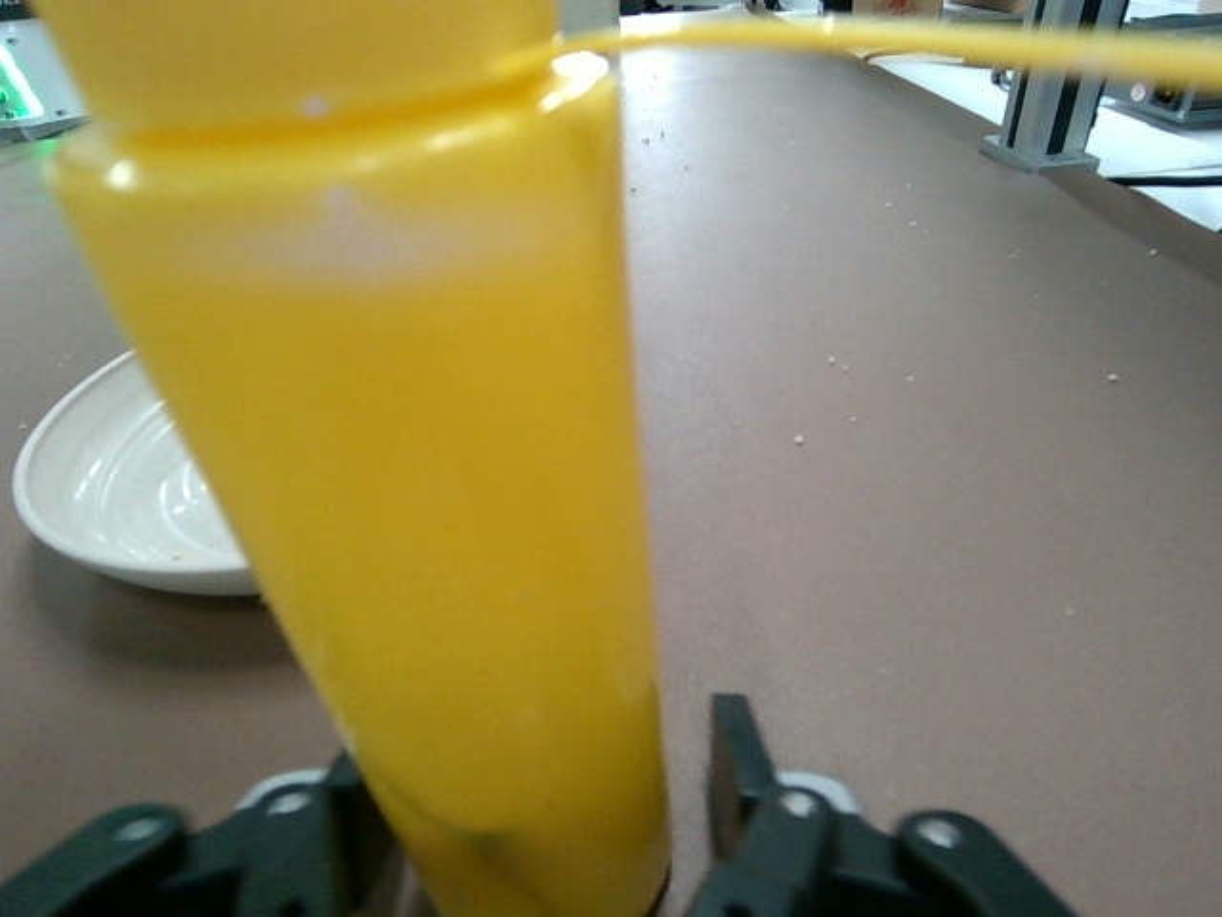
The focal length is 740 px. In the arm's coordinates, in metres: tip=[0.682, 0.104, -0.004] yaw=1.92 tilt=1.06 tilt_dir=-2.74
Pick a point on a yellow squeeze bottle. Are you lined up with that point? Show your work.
Yellow squeeze bottle: pixel (350, 230)
Spot straight below the gripper: (567, 730)
Gap right in the image ≈ 0.003 m
Gap up in the image ≈ -0.045 m (measured in the arm's xy plane; from this camera angle, the point appears above the landing spot)
Image right, in the arm's axes = (cos(yaw), sin(yaw)) = (cos(1.92), sin(1.92)) = (-0.342, 0.940)
Image up, in the arm's axes = (-sin(yaw), cos(yaw)) = (-0.940, -0.342)
Move = gap right × image right + gap up × image up = 0.003 × (-0.342, 0.940) + (-0.045) × (-0.940, -0.342) = (0.041, 0.018) m
Target = tip + move = (0.682, 0.104) + (0.041, 0.018) = (0.723, 0.122) m
Distance to move = √(0.041² + 0.018²) = 0.045 m
Lined up (within 0.02 m)? 0.045 ≥ 0.02, so no
